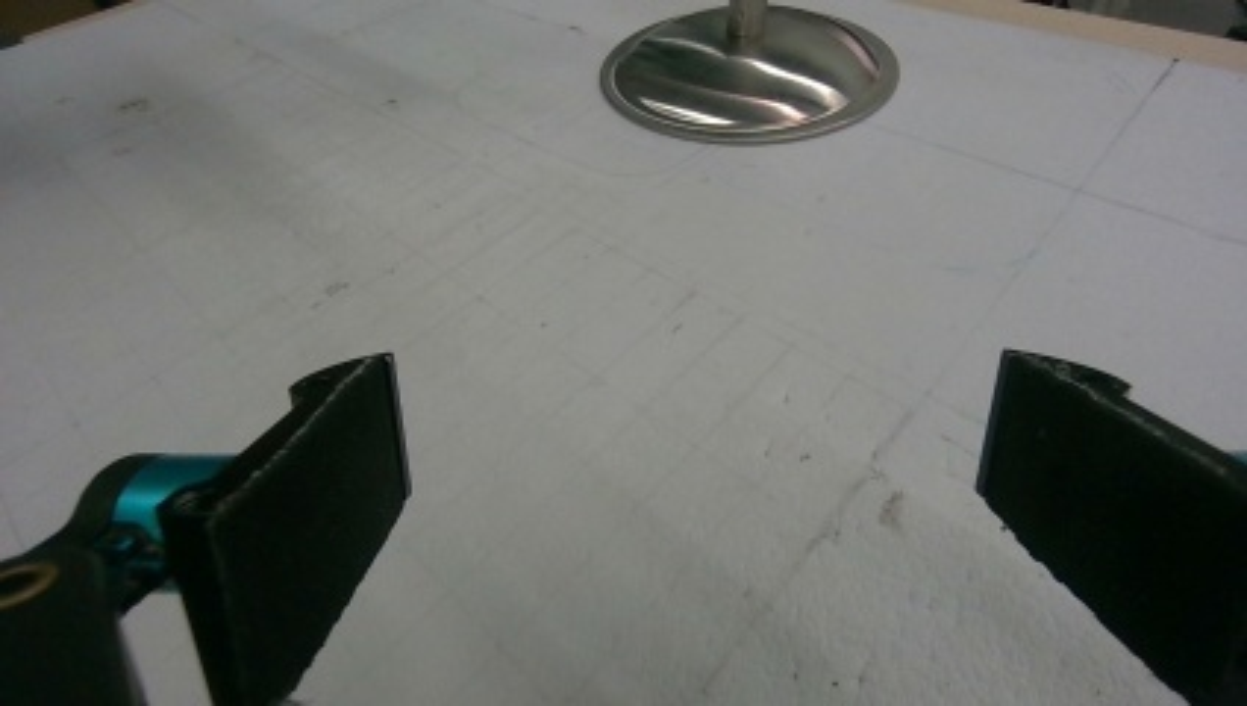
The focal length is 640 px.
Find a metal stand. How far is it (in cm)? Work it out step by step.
Pixel: (745, 72)
Edge pixels: (604, 72), (898, 72)
Span in the image = 898 - 604 = 294 px
True span ~ 14.2 cm
Distance = focal length * true span / span in the image = 640 * 14.2 / 294 = 30.9 cm
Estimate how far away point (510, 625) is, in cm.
14.9
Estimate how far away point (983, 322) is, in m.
0.20
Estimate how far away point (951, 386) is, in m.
0.19
